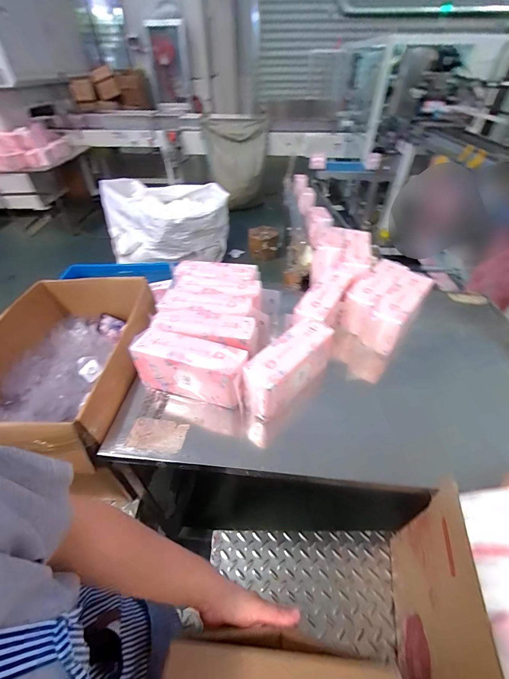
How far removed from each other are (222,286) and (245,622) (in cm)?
73.2

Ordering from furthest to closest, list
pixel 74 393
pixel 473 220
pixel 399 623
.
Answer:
pixel 473 220 > pixel 74 393 > pixel 399 623

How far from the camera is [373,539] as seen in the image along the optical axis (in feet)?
2.53

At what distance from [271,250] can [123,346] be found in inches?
81.17

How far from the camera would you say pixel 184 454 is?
0.64 meters

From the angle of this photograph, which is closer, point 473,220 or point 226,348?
point 226,348

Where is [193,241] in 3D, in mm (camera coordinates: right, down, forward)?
(-488, -781, 2359)

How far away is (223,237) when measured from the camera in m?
2.54

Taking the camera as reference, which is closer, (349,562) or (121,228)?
(349,562)

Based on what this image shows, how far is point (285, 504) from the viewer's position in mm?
1127

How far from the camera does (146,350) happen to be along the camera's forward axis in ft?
2.27

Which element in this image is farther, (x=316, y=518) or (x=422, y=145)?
(x=422, y=145)

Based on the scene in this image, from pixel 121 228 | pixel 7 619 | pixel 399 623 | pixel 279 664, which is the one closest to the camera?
pixel 7 619

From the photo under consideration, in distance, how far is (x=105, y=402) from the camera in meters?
0.69

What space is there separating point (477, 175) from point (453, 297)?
36.15 inches

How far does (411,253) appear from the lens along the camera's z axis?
208.5 centimetres

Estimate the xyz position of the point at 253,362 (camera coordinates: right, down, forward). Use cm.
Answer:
(-0.1, 5.2, 66.4)

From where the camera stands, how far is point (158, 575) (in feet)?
1.18

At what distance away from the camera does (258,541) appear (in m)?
0.78

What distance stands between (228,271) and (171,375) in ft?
1.30

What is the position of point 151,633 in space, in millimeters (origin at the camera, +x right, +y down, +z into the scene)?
(-143, 409, 411)

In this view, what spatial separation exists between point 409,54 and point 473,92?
62.3 centimetres

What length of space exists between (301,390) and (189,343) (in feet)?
0.99
